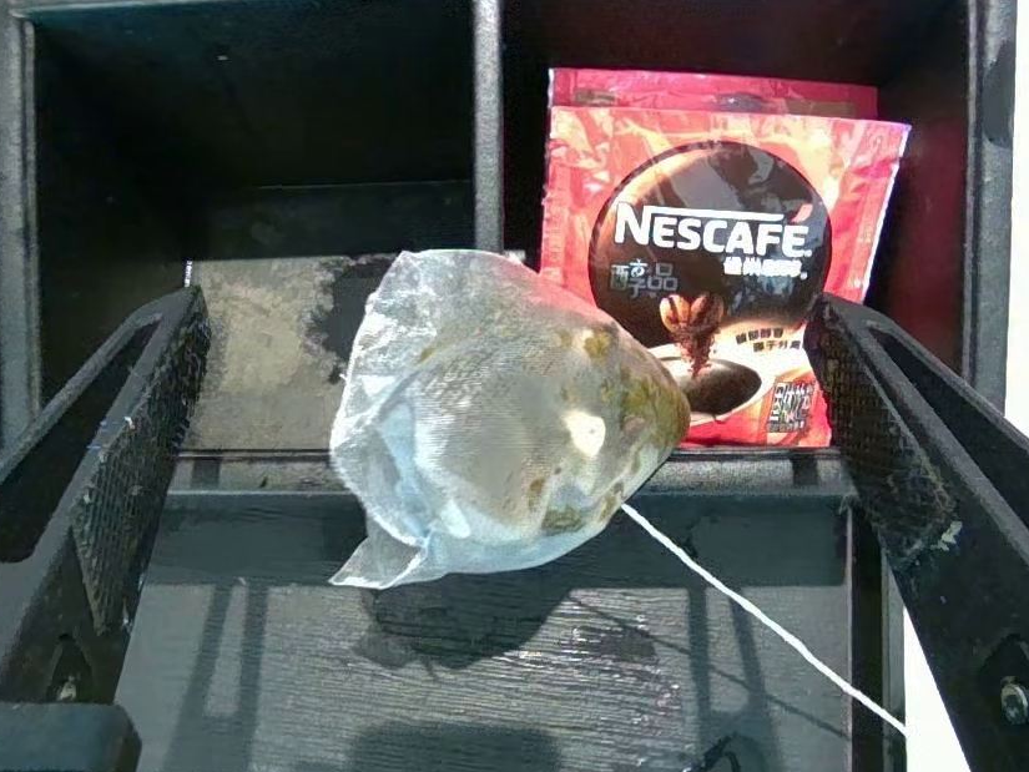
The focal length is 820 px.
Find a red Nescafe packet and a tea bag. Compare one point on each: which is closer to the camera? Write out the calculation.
Red Nescafe packet: at (721, 176), depth ≈ 15.4 cm
Tea bag: at (510, 417), depth ≈ 10.5 cm
Comparison: 10.5 < 15.4
Closer: tea bag
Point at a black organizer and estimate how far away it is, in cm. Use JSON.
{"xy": [272, 126], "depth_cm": 17.2}
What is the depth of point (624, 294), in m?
0.163
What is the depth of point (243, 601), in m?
0.192
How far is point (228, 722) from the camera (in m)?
0.187
